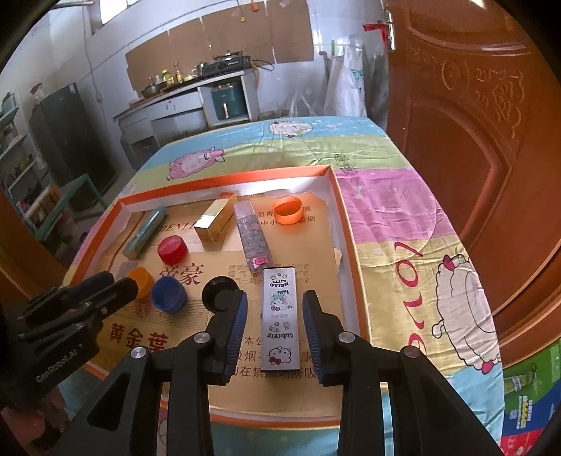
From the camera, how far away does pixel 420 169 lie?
59.3cm

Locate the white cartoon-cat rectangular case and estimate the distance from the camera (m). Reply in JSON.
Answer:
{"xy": [281, 321], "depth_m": 0.137}

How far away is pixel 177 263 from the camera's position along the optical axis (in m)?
0.194

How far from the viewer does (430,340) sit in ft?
0.386

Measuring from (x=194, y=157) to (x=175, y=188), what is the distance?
168 mm

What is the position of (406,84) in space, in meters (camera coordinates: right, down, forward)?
(0.453, -0.544, 0.502)

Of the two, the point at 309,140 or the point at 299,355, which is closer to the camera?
the point at 299,355

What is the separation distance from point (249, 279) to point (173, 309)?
6.8 centimetres

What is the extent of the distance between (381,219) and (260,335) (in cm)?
16.0

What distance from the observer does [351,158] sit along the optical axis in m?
0.292

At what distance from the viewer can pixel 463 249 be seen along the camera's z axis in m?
0.161

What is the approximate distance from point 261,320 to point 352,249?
8.0 centimetres

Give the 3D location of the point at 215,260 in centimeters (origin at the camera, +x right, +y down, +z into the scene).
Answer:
(-5.6, 1.8, 19.1)

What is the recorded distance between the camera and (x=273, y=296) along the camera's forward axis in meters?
0.149

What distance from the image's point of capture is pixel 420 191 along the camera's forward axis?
22.4 centimetres

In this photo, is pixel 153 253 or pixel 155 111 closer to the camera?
pixel 153 253

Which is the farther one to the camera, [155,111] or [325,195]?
[155,111]

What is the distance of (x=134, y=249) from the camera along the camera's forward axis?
0.201 m
